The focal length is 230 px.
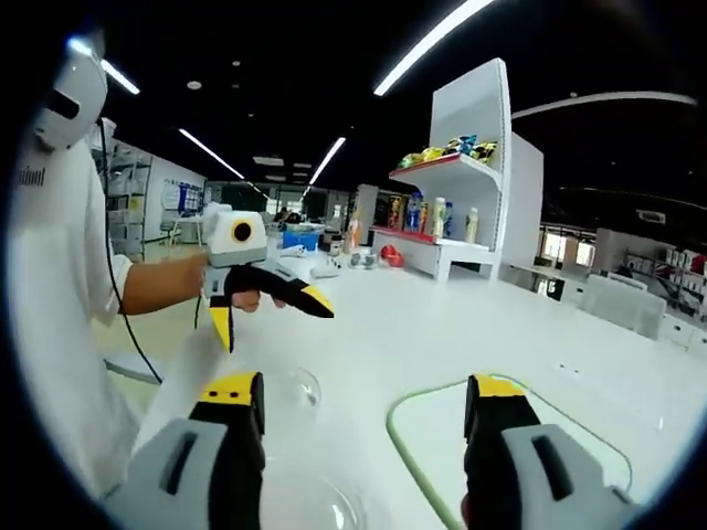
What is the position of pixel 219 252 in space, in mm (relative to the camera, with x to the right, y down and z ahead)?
(-175, -16, 234)

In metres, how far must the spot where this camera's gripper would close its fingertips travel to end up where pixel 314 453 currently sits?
0.12

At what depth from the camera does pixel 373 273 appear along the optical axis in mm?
904

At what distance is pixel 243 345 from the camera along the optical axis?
0.958 ft

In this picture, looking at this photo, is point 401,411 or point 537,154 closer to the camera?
point 401,411

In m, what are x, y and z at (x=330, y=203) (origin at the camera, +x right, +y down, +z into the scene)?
(-1.082, -1.802, 6.566)

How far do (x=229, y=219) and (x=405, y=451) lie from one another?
0.30 meters

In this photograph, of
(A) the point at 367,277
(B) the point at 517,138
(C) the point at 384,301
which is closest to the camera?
(C) the point at 384,301

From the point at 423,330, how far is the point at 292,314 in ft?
0.84

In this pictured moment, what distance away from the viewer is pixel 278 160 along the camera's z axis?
220.16 inches

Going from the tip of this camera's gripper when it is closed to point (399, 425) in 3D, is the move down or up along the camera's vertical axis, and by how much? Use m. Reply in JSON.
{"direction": "down", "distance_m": 0.101}

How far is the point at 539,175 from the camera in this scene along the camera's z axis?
256.1cm

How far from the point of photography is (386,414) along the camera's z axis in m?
0.21

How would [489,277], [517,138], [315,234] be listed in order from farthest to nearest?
[517,138] → [315,234] → [489,277]

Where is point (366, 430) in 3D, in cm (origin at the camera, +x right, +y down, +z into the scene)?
(-0.2, 15.8, 18.3)

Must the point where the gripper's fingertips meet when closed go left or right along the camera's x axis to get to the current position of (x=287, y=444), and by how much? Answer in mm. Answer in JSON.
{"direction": "left", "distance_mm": 81}

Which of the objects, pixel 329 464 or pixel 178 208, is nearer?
pixel 329 464

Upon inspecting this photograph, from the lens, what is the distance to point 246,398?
70mm

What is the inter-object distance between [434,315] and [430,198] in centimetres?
110.8

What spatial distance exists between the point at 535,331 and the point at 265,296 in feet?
2.13

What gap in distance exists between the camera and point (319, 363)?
0.29 metres

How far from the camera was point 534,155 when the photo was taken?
2.49m

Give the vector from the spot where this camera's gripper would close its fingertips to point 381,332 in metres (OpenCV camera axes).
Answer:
(0.013, 0.066, 0.279)

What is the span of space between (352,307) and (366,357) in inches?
7.94

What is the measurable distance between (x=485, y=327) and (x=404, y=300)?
0.22m

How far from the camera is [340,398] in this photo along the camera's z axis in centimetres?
22.7

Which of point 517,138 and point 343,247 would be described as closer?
point 343,247
